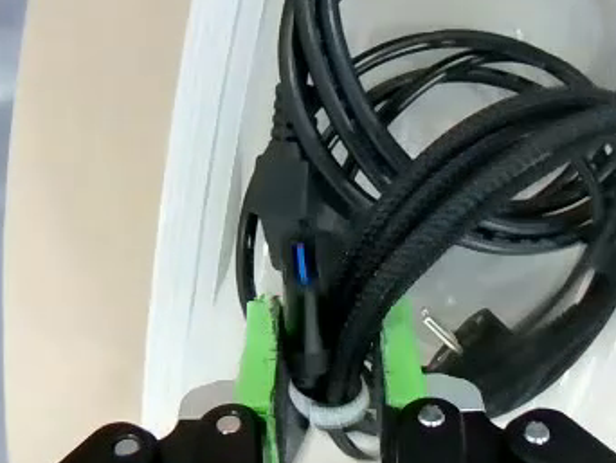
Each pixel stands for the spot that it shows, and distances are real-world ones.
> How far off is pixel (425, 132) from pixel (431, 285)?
The straight-line distance between pixel (431, 285) and pixel (425, 132) is 2.6 inches.
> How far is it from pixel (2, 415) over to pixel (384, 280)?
Taking depth into account, pixel (2, 415) and pixel (384, 280) are 59.4 inches apart.
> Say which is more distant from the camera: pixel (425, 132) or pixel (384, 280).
Depth comparison of pixel (425, 132) and pixel (384, 280): the farther is pixel (425, 132).
